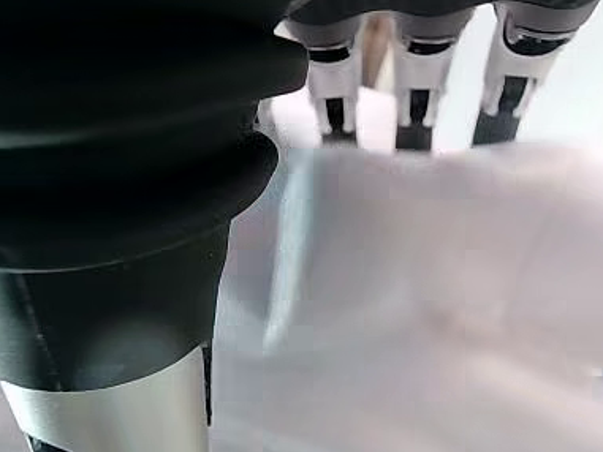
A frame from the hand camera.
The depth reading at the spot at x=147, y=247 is 56 mm.
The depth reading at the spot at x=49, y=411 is 67 mm.
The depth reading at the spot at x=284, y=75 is 68 mm.
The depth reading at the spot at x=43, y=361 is 62 mm.
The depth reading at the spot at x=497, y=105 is 151 mm.
